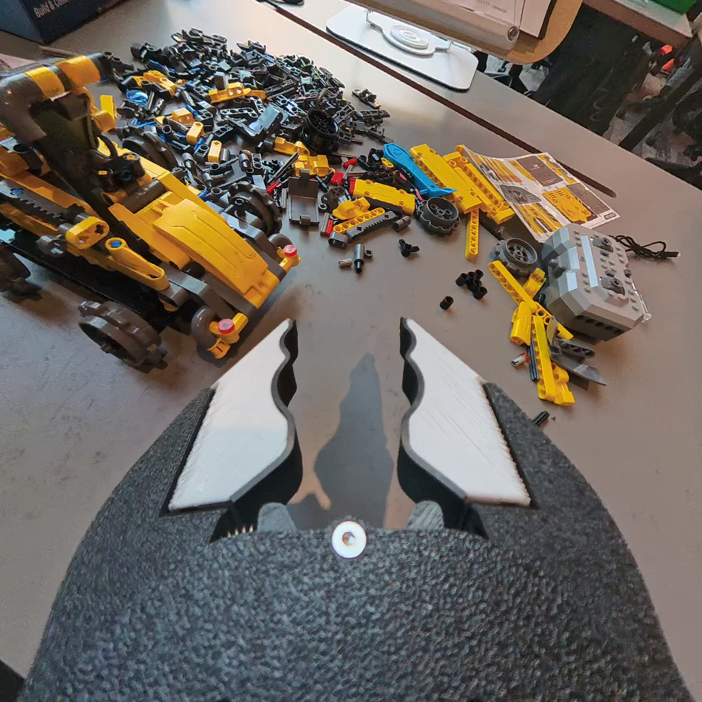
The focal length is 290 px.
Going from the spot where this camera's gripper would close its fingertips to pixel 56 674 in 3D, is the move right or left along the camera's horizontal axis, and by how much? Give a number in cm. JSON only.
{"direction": "left", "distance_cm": 4.0}

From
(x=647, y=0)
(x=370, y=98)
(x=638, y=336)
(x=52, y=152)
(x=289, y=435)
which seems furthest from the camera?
(x=647, y=0)

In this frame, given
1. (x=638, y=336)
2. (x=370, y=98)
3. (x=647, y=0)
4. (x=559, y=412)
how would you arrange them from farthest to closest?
(x=647, y=0)
(x=370, y=98)
(x=638, y=336)
(x=559, y=412)

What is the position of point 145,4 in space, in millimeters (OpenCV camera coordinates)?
(-237, -399, 340)

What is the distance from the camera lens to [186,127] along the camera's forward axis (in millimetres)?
247

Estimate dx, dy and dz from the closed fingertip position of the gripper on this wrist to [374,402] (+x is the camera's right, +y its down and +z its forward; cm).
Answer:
(1.5, 4.5, 2.8)

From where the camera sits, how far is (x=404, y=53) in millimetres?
436

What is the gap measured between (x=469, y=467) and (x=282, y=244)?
165mm

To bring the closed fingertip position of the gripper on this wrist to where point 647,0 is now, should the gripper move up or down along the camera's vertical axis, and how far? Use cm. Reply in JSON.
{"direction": "up", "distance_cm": 131.4}

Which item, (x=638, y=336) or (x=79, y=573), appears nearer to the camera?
(x=79, y=573)

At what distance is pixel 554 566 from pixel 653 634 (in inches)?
0.52

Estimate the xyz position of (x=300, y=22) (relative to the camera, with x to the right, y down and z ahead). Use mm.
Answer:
(-72, -471, 422)

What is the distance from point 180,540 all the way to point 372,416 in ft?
0.423

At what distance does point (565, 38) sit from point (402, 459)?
180.9cm

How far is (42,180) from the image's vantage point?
13.4cm

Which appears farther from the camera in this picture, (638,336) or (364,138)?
(364,138)

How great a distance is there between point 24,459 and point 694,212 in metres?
0.726

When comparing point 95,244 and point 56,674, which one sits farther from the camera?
point 95,244

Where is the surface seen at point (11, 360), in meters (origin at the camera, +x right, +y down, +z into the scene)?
(-0.170, 0.005, 0.148)

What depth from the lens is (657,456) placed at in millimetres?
206

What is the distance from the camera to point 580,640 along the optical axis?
0.041 m

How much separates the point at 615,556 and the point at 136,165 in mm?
216

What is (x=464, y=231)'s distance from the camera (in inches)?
10.94

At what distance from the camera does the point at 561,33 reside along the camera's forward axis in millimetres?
363

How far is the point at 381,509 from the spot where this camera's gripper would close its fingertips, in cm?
9.8

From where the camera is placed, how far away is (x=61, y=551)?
12.0 centimetres

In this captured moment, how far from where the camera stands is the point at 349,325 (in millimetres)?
201
